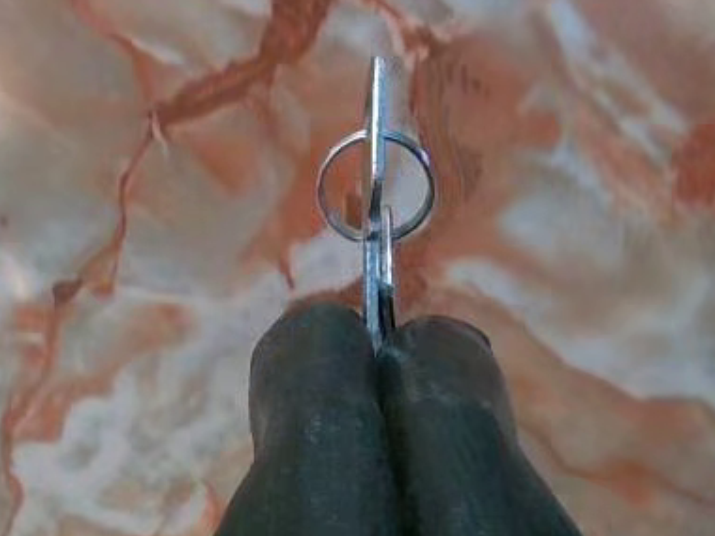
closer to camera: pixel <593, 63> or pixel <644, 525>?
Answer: Pixel <593, 63>.
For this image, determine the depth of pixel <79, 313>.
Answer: 0.273 m.
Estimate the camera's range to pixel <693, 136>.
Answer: 0.221 m.
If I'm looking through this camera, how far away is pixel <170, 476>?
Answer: 0.305 m.
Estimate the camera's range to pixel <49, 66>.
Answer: 0.233 m.
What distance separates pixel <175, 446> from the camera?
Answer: 0.297 m.
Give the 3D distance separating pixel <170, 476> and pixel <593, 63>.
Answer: 0.219 m.
